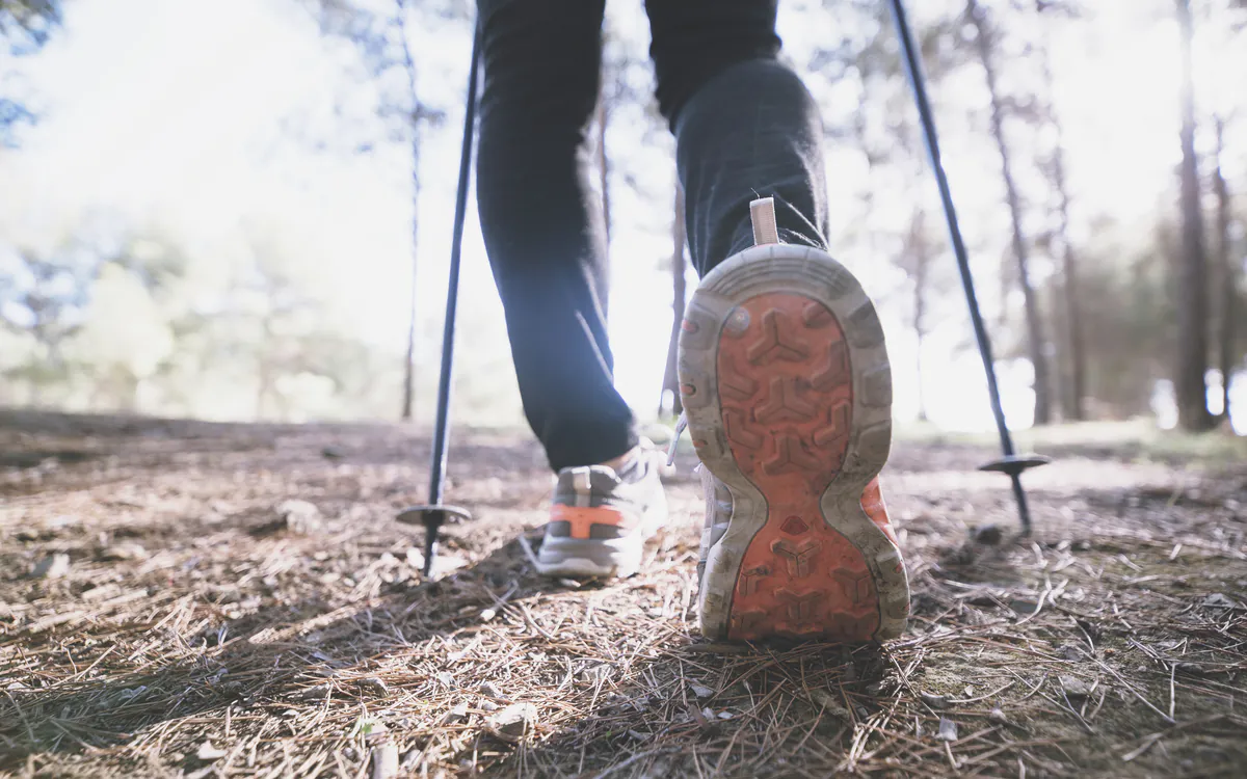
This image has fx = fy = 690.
* **estimated width of the hiking shoe at column 791, row 450:** 102 mm
